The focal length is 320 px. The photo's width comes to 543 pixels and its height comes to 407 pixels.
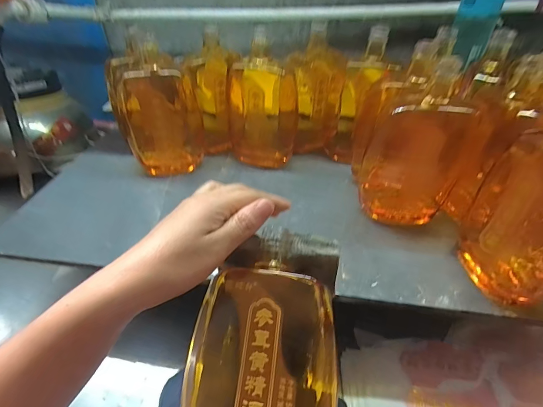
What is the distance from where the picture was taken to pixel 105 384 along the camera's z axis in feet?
1.305

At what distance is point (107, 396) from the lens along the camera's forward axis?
38.7 centimetres

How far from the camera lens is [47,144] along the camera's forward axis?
72.8 cm

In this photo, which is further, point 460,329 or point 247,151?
point 247,151

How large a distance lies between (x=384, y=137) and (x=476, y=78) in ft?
0.517

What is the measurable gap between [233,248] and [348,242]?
210mm

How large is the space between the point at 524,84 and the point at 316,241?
10.96 inches

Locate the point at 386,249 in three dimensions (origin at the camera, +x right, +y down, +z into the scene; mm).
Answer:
(143, 58, 408)

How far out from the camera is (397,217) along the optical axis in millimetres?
448

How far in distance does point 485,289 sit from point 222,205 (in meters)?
0.294

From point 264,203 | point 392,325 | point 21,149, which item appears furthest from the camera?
point 21,149

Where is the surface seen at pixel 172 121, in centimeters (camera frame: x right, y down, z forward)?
(-15.0, -12.4, 48.3)

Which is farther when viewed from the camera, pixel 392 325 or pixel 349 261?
pixel 392 325

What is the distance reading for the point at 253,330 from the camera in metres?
0.254

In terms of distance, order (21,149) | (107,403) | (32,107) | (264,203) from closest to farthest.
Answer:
(264,203) < (107,403) < (21,149) < (32,107)

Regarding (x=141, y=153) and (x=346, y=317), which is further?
(x=141, y=153)

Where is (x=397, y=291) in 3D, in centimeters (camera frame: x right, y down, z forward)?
(13.8, 9.7, 35.9)

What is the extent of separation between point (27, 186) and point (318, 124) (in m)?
0.574

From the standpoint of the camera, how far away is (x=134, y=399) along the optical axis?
0.385 meters

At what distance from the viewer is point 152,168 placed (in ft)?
1.747

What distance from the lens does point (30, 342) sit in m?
0.198

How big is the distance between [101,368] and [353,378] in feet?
1.056

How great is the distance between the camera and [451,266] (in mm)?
387
